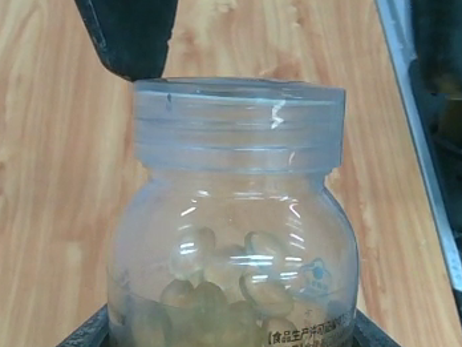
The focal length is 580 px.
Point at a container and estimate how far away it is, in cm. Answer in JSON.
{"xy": [232, 254], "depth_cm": 9.6}
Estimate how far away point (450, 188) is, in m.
0.485
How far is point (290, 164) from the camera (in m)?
0.094
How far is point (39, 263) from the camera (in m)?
0.453
